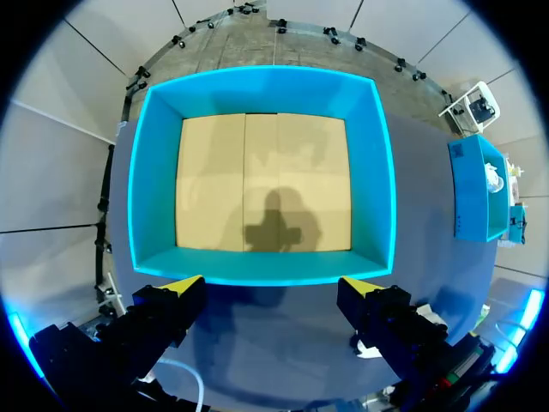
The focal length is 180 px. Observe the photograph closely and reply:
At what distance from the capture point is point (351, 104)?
0.906 ft

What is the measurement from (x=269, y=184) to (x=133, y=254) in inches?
10.41

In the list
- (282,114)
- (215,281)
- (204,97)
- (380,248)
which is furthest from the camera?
(282,114)

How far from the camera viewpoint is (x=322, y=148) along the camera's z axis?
338 mm

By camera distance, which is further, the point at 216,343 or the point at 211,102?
the point at 216,343

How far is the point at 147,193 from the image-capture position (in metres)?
0.244

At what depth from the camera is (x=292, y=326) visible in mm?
343

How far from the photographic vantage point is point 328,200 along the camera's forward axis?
339 millimetres

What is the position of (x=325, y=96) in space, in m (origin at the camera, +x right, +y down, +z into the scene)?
(0.093, -0.201, 0.267)

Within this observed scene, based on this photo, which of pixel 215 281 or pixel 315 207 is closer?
pixel 215 281

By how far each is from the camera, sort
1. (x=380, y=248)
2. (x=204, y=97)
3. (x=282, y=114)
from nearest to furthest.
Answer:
(x=380, y=248)
(x=204, y=97)
(x=282, y=114)

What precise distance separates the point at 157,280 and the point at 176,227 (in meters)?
0.145

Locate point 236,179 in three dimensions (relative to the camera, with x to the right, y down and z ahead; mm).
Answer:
(-69, -58, 337)

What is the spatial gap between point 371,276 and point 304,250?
15.2 cm

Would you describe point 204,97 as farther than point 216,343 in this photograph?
No

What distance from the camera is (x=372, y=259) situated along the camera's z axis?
25.0cm

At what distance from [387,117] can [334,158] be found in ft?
0.691

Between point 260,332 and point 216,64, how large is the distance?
1747mm

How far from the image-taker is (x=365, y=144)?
0.265 meters

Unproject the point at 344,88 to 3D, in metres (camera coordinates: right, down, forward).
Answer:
(0.119, -0.201, 0.235)

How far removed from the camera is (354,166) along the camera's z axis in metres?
0.316

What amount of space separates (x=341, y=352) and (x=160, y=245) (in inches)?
19.58

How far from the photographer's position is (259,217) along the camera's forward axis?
33.8 centimetres
